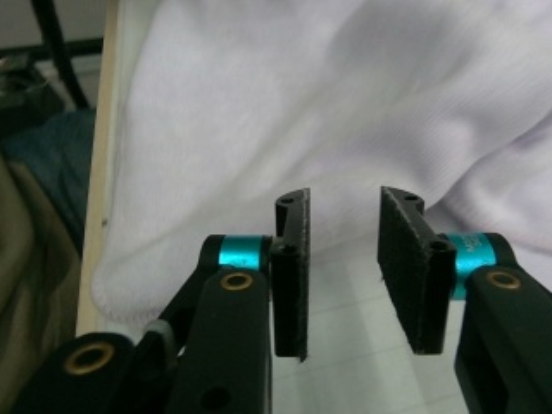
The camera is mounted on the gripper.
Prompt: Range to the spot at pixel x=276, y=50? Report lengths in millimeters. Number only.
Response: 222

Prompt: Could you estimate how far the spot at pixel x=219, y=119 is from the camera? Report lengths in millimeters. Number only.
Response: 201

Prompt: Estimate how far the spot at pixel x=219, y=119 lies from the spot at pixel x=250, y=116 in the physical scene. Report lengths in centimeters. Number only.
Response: 1.6

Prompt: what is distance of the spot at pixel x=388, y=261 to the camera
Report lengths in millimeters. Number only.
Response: 105

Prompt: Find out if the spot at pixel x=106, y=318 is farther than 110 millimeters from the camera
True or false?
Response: true

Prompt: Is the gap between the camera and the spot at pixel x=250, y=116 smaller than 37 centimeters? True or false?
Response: true

